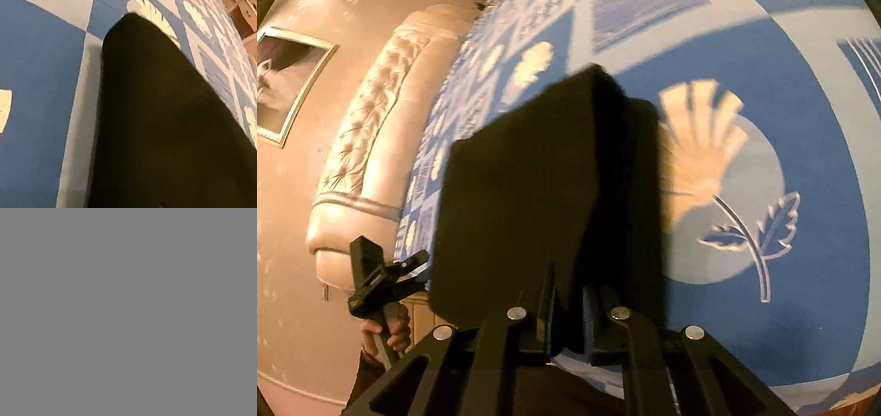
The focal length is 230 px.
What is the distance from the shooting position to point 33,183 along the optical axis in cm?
12.8

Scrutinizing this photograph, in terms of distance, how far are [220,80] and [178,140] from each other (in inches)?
15.33

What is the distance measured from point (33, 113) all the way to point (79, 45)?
92 mm

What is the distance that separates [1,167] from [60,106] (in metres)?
0.066

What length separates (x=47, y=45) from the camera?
0.186 m

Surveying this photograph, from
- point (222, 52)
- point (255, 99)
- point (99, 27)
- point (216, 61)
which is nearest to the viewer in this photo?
point (99, 27)

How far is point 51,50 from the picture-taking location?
0.186 m

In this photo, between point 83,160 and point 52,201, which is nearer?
point 52,201

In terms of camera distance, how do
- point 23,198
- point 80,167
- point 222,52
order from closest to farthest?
point 23,198 → point 80,167 → point 222,52

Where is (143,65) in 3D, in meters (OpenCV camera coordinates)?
(0.012, -0.031, 0.187)

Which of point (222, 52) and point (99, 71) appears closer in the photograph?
point (99, 71)

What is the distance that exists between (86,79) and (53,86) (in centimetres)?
3.6

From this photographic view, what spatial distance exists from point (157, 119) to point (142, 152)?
2.9cm

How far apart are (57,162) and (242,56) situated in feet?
3.369

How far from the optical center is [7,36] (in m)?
0.161

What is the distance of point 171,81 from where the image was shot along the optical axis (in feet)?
0.617

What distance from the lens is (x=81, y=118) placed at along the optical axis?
17.7cm

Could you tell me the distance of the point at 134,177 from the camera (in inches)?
5.26

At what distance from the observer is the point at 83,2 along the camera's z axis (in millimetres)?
256

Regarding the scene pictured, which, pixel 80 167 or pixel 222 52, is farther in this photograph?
pixel 222 52

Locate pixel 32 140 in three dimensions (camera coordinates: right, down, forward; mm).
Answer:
(-63, 23, 140)

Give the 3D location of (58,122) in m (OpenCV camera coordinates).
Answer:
(-0.050, 0.013, 0.161)

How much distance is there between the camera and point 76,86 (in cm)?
18.8
